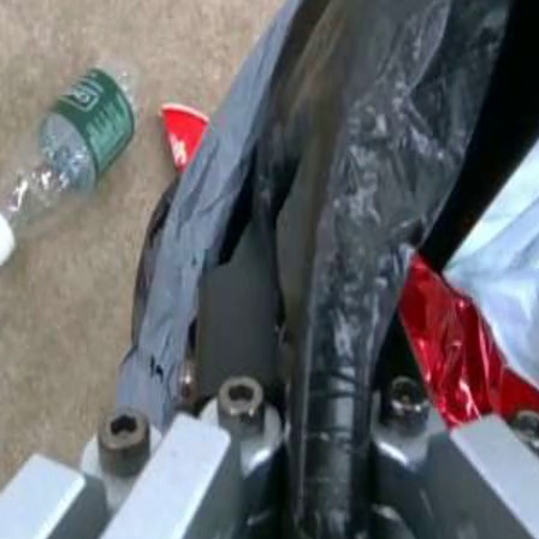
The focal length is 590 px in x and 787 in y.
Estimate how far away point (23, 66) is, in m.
0.522
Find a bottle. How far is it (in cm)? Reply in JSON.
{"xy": [84, 130], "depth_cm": 46.3}
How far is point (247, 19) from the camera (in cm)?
69.8
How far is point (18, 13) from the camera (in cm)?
53.5
